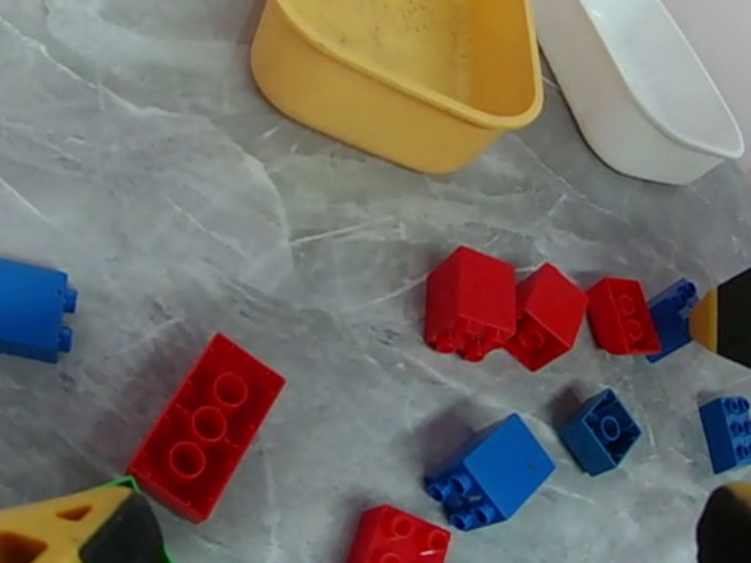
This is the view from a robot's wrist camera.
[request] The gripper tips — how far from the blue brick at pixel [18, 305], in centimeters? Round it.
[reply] 18 cm.
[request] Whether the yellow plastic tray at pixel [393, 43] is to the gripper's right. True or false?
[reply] False.
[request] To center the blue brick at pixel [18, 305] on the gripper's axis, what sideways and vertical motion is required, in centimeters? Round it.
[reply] Left: 15 cm and down: 3 cm.
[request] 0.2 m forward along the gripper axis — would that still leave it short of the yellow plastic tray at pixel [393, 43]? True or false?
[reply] True.
